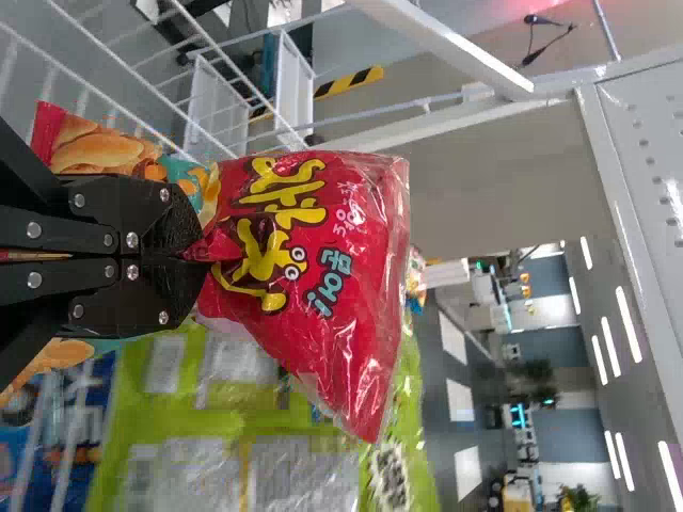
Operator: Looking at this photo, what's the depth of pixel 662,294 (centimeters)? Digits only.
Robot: 26.4
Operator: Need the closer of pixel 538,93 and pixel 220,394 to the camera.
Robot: pixel 220,394
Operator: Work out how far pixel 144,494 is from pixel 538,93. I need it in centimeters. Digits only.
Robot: 40.7
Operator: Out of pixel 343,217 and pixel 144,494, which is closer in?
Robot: pixel 343,217
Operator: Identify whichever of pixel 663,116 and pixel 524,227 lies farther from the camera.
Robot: pixel 524,227
